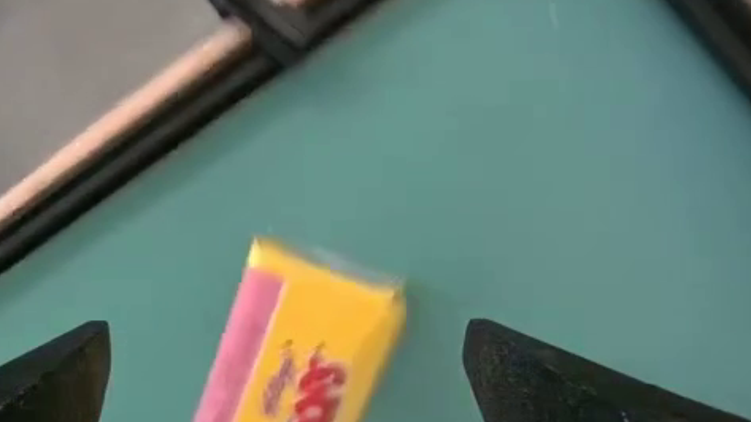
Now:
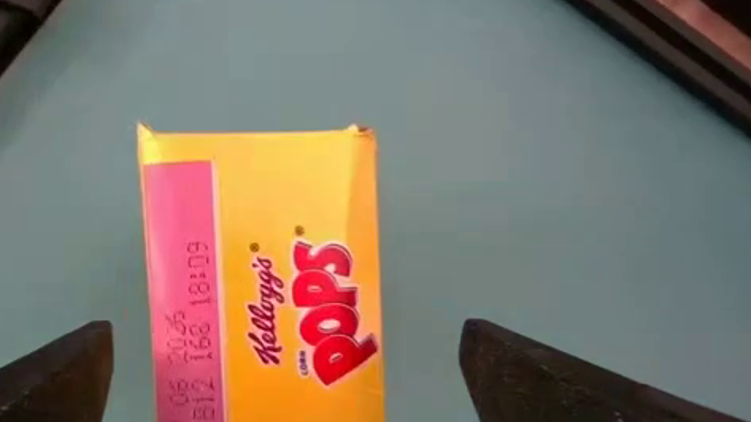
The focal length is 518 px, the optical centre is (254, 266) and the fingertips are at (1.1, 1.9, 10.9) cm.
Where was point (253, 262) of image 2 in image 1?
[284, 351]
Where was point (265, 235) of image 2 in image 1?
[299, 338]
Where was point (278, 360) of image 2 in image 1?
[274, 416]
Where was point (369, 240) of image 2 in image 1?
[366, 371]
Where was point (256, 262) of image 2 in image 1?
[286, 352]
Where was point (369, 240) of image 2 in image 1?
[366, 371]
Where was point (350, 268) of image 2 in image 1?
[343, 384]
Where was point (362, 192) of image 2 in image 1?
[374, 340]
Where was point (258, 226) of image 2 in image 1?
[296, 331]
